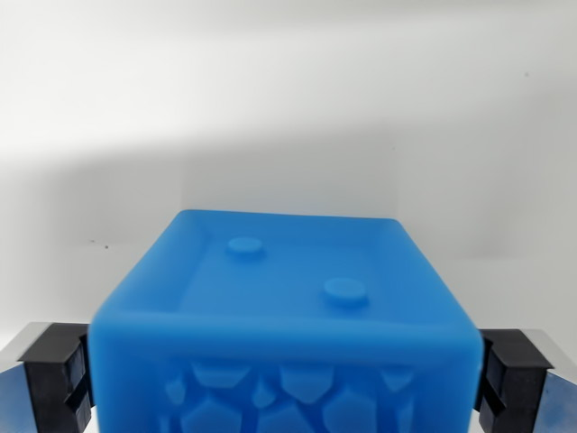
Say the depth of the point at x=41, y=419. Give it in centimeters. Around 8.6 cm.
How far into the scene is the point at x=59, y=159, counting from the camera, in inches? Close to 4.3 in.
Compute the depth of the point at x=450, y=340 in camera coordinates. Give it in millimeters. 65 mm from the camera.
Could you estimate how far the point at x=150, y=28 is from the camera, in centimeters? That's 10.0 cm.
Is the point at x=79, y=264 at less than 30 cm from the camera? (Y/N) Y
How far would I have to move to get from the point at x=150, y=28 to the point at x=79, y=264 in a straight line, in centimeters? My estimate is 6.0 cm.
